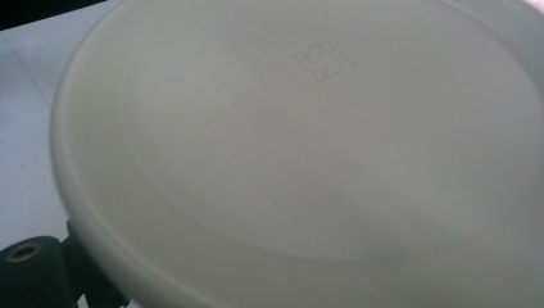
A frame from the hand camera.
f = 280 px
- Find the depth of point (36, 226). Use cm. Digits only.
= 20.1
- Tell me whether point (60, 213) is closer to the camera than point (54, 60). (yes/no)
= Yes
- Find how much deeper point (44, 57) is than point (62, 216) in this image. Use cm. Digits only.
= 13.1
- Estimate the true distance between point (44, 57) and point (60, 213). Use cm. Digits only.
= 23.9
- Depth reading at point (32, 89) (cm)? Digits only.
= 29.9
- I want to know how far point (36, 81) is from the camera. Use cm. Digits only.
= 30.7
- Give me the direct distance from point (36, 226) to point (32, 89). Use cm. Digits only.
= 18.0
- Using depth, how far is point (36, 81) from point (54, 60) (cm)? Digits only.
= 4.0
